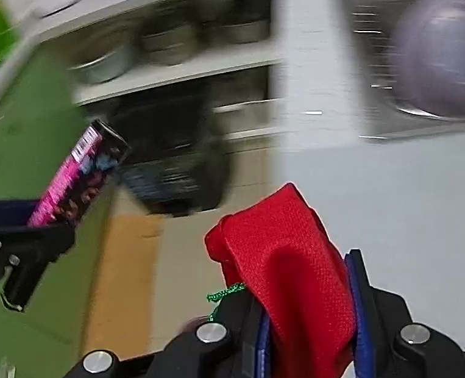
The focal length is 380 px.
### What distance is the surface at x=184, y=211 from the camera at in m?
1.482m.

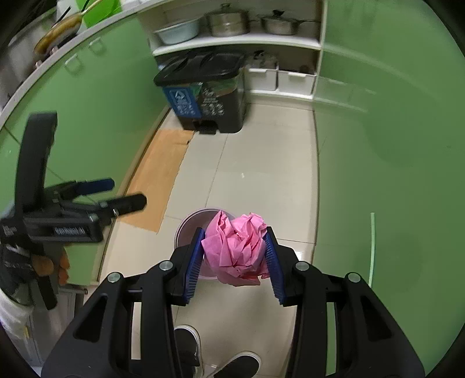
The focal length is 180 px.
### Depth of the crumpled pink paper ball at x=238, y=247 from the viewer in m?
0.104m.

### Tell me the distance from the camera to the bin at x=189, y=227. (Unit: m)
0.552m.

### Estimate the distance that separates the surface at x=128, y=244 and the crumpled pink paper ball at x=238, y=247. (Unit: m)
0.829m.

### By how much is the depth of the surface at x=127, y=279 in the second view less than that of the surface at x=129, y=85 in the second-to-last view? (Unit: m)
1.307m.

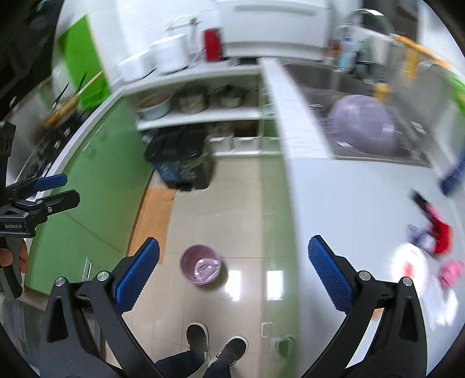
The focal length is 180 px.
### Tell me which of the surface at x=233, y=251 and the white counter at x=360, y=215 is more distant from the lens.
The surface at x=233, y=251.

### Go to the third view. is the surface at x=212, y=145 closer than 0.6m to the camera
No.

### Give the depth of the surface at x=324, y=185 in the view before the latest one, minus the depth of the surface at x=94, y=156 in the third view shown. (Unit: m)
-0.151m.

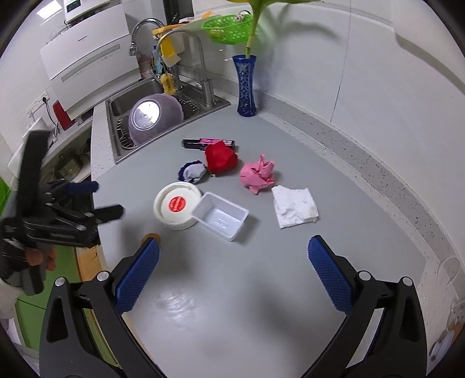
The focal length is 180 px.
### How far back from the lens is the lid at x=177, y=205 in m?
0.319m.

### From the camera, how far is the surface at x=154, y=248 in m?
0.100m.

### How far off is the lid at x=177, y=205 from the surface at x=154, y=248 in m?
0.225m.

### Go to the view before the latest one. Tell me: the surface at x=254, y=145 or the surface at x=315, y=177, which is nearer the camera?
The surface at x=315, y=177.

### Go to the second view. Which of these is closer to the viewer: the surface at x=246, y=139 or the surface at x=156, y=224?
The surface at x=156, y=224.

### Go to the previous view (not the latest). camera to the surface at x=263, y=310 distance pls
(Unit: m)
0.813m.

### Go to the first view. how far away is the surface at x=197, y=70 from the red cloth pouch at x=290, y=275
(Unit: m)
1.292m.

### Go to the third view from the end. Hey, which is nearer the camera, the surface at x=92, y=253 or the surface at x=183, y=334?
The surface at x=183, y=334.

